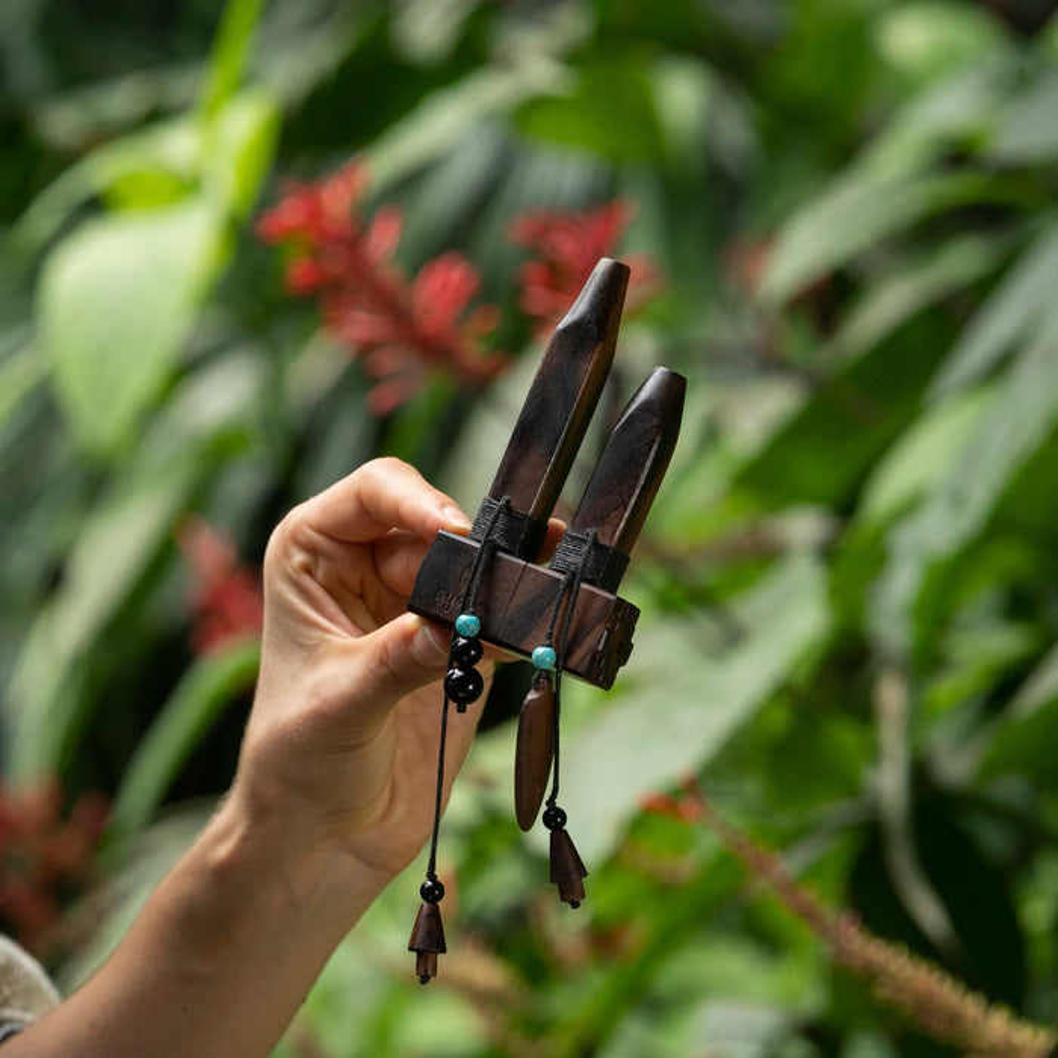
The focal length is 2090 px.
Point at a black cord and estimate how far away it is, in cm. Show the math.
Location: (445, 708)
Edge pixels: (426, 877), (505, 496)
Size in pixels = √((505 − 426)² + (877 − 496)²) = 389 px
Actual size ≈ 11.5 cm
Depth = focal length × actual size ÷ size in pixels = 2090 × 11.5 ÷ 389 = 61.8 cm
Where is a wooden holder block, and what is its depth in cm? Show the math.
Location: (526, 608)
Edge pixels: (420, 569), (629, 647)
Size in pixels = √((629 − 420)² + (647 − 569)²) = 223 px
Actual size ≈ 6.6 cm
Depth = focal length × actual size ÷ size in pixels = 2090 × 6.6 ÷ 223 = 61.9 cm
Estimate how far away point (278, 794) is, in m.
0.680
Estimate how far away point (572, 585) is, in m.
0.607
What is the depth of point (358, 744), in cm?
66.8
